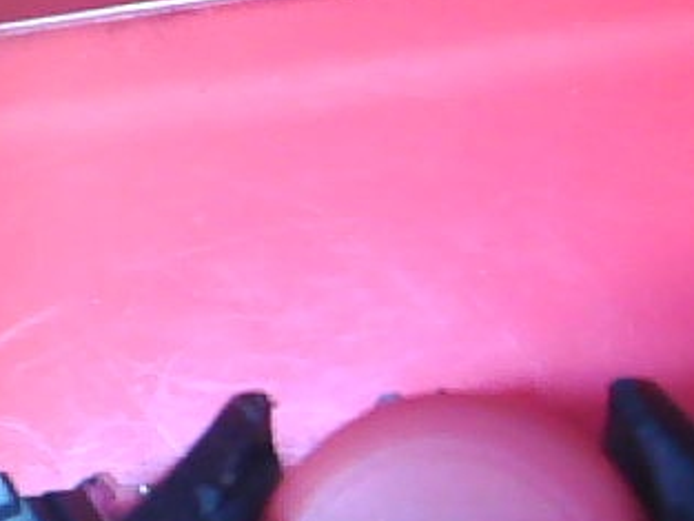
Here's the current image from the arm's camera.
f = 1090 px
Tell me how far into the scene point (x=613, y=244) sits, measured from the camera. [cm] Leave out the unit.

17.5

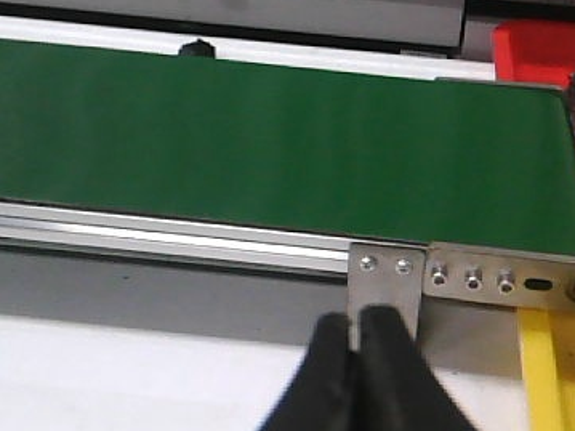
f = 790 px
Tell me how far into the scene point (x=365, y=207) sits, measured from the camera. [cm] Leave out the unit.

35.5

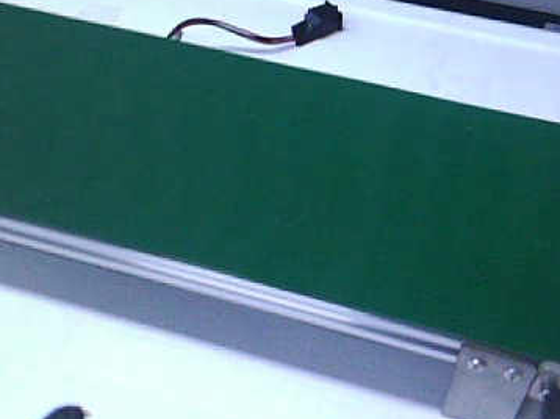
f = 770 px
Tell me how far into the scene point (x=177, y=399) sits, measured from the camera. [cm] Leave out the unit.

39.3

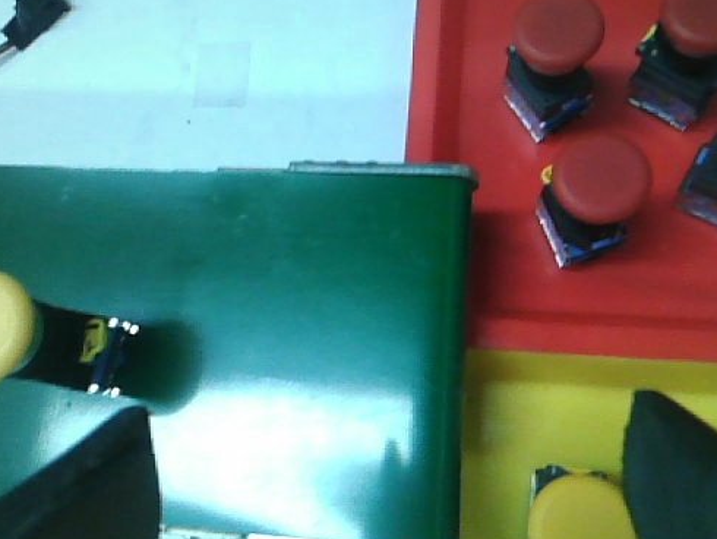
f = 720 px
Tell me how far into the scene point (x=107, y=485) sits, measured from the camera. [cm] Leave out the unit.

9.7

